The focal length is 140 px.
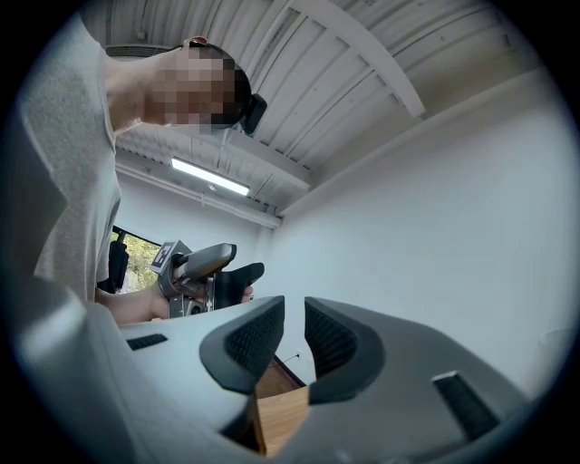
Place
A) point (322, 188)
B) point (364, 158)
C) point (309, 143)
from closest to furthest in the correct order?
point (364, 158)
point (309, 143)
point (322, 188)

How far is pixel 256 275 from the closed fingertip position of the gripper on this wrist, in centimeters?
14.2

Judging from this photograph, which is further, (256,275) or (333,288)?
(333,288)

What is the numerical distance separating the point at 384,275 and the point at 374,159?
1.24 meters

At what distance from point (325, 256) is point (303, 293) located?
0.68 metres

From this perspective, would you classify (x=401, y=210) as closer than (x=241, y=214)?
Yes

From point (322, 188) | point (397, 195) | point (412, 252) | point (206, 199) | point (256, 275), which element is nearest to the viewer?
point (256, 275)

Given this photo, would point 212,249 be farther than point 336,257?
No

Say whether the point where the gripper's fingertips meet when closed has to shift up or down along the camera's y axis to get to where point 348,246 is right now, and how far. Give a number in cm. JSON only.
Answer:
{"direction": "down", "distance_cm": 12.4}

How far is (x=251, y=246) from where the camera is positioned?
365.2cm

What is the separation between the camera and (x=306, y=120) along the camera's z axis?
53.91 inches

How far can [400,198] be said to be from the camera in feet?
3.35

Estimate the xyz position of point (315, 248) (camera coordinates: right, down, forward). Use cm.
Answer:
(36.2, 27.0, 194.3)

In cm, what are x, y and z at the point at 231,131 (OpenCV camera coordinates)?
(-82.4, -137.0, 157.9)

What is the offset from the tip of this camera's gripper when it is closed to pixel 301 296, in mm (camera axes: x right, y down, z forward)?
(165, 946, 1817)

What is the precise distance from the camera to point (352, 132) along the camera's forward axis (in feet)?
4.54

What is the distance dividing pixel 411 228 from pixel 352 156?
3.533ft

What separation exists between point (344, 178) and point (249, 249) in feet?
9.59

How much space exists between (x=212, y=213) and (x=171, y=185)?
1208 mm

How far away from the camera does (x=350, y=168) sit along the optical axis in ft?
5.00

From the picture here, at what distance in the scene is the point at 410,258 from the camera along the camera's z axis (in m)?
0.84

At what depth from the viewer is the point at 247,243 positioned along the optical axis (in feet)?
11.87

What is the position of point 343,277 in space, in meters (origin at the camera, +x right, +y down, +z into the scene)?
(0.571, 0.521, 1.397)

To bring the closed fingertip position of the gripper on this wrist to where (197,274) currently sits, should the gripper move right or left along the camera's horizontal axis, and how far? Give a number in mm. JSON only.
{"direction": "left", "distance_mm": 121}

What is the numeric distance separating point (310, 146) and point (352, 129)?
608mm

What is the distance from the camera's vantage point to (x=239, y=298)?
20.5 cm

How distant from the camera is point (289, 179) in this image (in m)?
2.10
